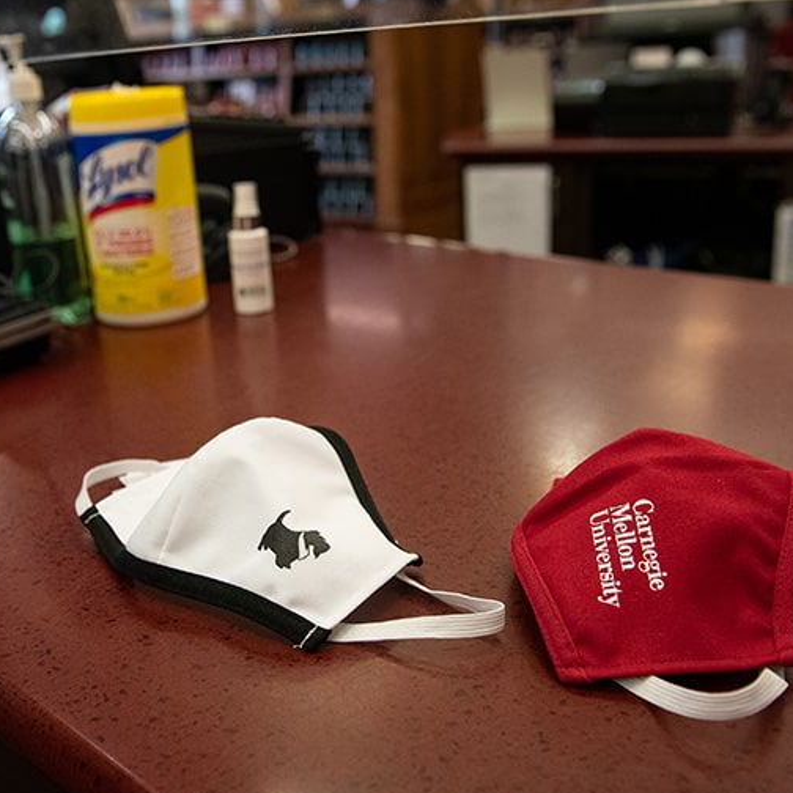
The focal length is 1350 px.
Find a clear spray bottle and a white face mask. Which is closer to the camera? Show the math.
Clear spray bottle: at (40, 199), depth: about 118.3 cm
White face mask: at (268, 535), depth: about 69.2 cm
Compare the depths: 69.2 < 118.3
Answer: white face mask
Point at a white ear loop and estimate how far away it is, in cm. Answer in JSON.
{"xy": [708, 699], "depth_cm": 58.5}
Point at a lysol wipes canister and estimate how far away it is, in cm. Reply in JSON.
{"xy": [139, 205], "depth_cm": 107.9}
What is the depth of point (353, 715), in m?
0.600
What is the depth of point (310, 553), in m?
0.681
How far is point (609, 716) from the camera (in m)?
0.592
